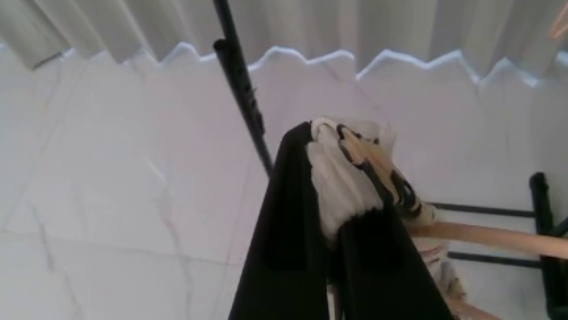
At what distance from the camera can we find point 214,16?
1.503 meters

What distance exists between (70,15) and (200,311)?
116.0 cm

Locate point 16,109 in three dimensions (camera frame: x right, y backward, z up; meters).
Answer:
(-1.047, -1.649, 0.196)

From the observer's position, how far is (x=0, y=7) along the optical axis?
1552 mm

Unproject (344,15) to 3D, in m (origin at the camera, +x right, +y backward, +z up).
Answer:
(0.199, -1.391, 0.475)

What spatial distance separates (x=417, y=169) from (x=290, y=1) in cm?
67.0

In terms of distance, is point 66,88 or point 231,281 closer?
point 231,281

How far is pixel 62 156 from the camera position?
59.75 inches

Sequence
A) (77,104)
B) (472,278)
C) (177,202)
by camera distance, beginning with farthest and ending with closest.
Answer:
(77,104)
(177,202)
(472,278)

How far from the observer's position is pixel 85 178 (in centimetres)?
146.3

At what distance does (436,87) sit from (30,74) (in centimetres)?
158.8

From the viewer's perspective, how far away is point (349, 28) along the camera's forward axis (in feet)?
4.641

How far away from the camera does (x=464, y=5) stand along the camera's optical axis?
128.8cm

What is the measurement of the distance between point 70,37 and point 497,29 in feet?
4.994

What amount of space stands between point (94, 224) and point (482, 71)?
1.372 metres

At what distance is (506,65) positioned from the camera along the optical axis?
1.448 metres

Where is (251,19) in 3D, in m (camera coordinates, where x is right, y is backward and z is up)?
(-0.113, -1.464, 0.487)

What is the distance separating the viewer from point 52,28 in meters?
1.639

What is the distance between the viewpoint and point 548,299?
1.086 metres

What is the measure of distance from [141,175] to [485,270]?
108.5cm

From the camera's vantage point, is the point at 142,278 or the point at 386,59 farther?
the point at 386,59

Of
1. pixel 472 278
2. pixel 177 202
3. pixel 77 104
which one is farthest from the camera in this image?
pixel 77 104
